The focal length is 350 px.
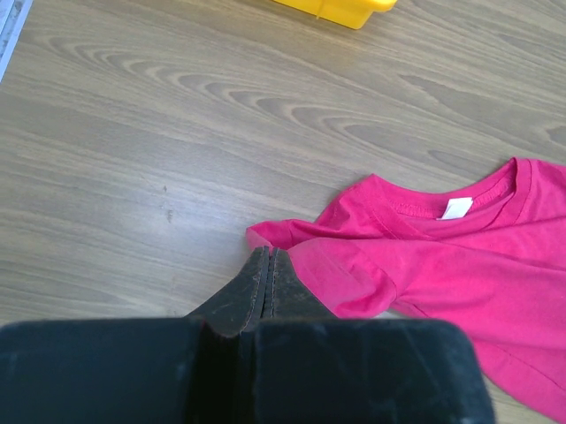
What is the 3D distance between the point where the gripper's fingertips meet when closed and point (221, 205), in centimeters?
18.3

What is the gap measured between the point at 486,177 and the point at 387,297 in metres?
0.187

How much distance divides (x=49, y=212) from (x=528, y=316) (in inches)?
18.35

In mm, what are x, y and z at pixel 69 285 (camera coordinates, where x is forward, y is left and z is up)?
(293, 185, -59)

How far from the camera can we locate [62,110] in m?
0.306

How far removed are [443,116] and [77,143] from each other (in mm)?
368

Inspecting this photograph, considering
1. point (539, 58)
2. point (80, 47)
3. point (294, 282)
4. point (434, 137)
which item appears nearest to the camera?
point (294, 282)

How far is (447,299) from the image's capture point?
1.087ft

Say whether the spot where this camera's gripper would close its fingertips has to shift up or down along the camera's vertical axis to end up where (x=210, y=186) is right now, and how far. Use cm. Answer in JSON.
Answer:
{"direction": "up", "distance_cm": 4.4}

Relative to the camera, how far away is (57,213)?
297 millimetres

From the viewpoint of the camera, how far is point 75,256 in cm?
29.6

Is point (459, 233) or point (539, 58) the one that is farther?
point (539, 58)

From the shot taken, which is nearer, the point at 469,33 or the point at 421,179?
the point at 421,179

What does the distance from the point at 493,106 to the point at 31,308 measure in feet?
1.647

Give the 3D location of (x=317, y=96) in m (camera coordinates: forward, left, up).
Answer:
(0.351, -0.032, 0.122)

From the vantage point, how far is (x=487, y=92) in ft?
1.277

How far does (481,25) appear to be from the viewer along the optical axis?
1.305 feet

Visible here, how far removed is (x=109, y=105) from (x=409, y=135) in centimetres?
29.7

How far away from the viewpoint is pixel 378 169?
355 mm

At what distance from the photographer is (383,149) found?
1.175 feet

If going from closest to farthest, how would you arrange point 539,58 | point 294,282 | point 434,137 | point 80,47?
point 294,282, point 80,47, point 434,137, point 539,58

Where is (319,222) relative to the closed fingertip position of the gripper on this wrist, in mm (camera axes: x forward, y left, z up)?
(184, -39, 11)

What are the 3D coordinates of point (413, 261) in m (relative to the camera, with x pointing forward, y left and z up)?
(0.319, -0.118, -0.041)

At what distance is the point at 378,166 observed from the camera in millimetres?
355

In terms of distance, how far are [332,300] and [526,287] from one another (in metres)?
0.216

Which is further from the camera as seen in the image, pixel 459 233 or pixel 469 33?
pixel 469 33

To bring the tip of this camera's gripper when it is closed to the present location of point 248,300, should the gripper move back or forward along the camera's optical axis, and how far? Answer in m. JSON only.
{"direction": "back", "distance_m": 0.061}
